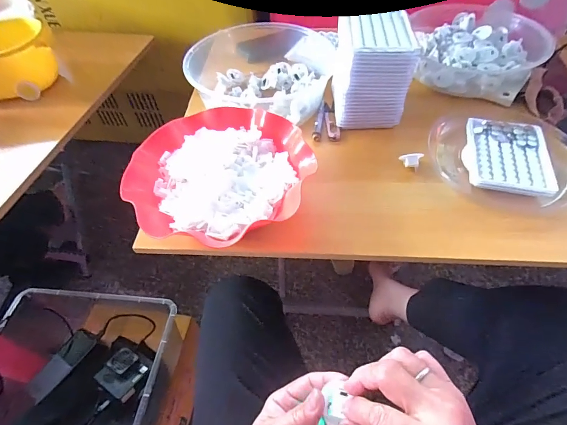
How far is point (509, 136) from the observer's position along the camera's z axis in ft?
1.565

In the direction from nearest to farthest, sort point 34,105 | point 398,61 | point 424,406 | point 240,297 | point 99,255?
point 424,406
point 398,61
point 240,297
point 34,105
point 99,255

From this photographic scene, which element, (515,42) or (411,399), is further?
(515,42)

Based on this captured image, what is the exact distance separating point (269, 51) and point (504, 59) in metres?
0.412

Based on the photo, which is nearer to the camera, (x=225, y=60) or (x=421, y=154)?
(x=421, y=154)

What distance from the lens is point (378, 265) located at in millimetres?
920

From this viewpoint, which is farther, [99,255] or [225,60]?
[99,255]

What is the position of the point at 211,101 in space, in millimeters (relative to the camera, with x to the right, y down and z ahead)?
(-119, -184, 561)

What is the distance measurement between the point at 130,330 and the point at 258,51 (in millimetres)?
629

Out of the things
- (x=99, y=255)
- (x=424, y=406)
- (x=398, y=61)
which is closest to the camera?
(x=424, y=406)

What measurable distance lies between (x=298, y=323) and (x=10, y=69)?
0.861 metres

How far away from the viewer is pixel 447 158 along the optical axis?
49.5 centimetres

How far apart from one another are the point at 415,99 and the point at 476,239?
10.53 inches

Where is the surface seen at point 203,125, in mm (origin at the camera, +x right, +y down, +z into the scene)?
(-115, -125, 485)

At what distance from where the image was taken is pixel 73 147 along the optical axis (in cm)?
88.4

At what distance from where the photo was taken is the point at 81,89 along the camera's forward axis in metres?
1.075

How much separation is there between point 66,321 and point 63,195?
40.2 cm

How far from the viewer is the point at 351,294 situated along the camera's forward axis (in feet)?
3.090

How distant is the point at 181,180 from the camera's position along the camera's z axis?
1.410 ft

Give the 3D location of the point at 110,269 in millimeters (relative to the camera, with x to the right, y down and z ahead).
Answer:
(-503, 167, 988)

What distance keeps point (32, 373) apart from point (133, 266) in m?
0.406

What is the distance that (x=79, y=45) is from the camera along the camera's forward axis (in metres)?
1.031

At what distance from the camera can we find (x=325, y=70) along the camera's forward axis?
0.601 m
